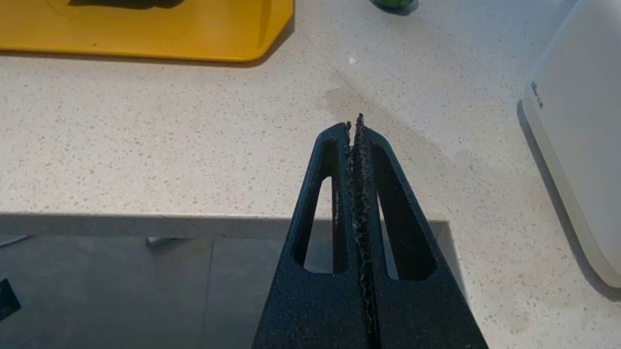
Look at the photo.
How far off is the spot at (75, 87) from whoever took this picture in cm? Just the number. 45.4
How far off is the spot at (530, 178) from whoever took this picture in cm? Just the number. 43.6
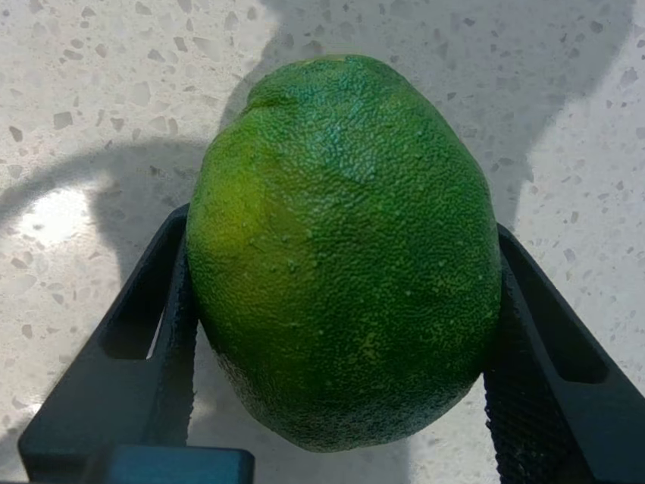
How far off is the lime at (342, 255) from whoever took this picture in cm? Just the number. 7.5
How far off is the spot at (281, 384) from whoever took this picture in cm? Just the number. 8.4
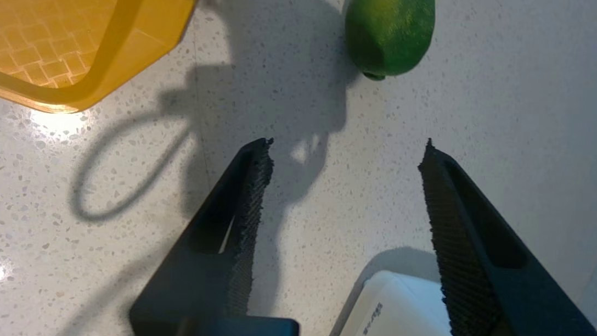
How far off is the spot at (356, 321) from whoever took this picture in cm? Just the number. 34.1
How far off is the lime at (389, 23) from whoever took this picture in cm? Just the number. 23.9
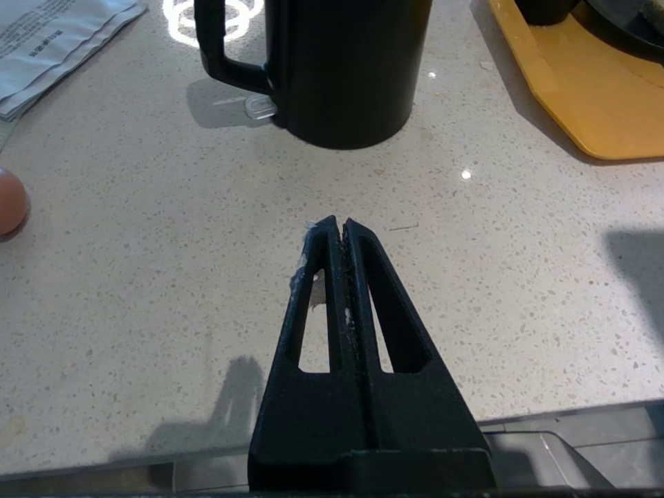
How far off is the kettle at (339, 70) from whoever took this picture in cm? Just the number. 33.8
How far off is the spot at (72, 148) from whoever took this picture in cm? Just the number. 38.9
